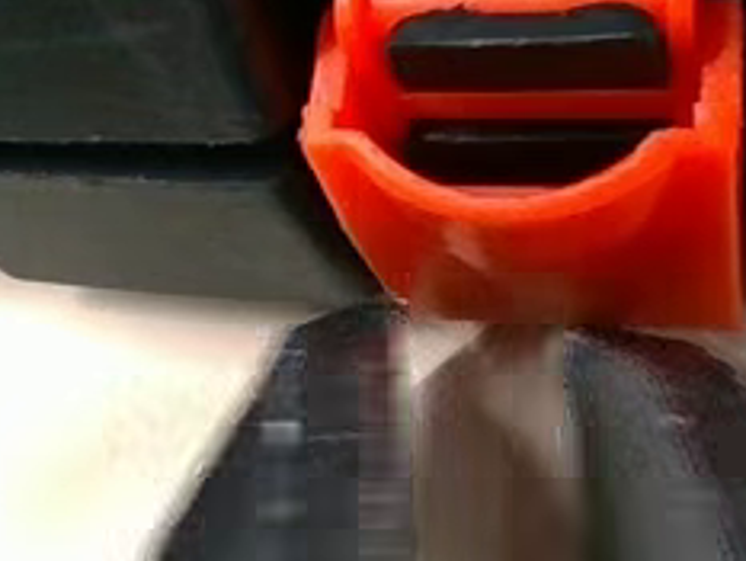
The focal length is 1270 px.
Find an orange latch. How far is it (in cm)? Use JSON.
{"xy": [485, 235], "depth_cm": 8.3}
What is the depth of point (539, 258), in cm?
8.6
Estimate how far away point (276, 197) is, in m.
0.090
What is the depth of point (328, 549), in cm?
6.7
